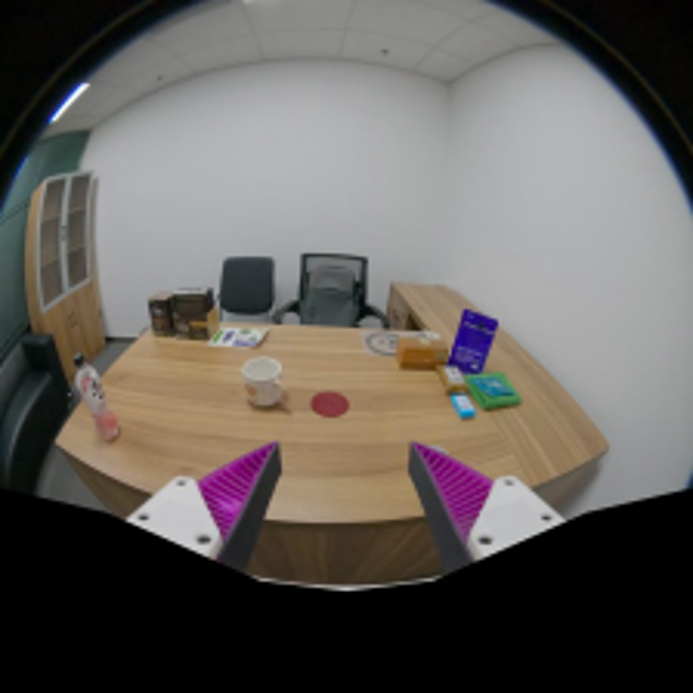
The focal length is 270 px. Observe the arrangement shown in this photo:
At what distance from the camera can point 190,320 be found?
2.612ft

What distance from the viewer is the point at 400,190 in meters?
1.75

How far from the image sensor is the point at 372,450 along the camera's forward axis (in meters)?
0.52

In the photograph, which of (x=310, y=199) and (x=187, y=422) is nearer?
(x=187, y=422)

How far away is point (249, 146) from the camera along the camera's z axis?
1465mm

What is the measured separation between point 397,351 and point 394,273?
1.38 m

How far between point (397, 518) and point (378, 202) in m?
1.94

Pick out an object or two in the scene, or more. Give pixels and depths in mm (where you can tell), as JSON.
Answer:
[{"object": "small white cup", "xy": [267, 382], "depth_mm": 552}, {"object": "long wooden table", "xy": [218, 434], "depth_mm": 504}, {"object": "purple box", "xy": [474, 338], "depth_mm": 772}, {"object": "wooden cabinet", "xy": [66, 273]}]

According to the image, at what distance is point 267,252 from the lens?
1876 mm

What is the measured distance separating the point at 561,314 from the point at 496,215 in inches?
27.92

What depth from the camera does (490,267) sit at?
134.0 centimetres

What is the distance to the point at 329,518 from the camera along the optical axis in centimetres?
37.7

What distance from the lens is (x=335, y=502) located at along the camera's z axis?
0.40m

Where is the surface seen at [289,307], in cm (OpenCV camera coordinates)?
(-33.4, -21.9, 153.4)

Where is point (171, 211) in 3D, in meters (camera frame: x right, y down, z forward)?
(-1.383, -1.055, 1.595)

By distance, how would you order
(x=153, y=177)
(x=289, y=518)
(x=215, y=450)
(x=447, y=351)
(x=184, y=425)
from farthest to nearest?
1. (x=153, y=177)
2. (x=447, y=351)
3. (x=184, y=425)
4. (x=215, y=450)
5. (x=289, y=518)

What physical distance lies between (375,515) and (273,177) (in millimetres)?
2011

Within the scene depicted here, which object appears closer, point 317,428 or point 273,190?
point 317,428
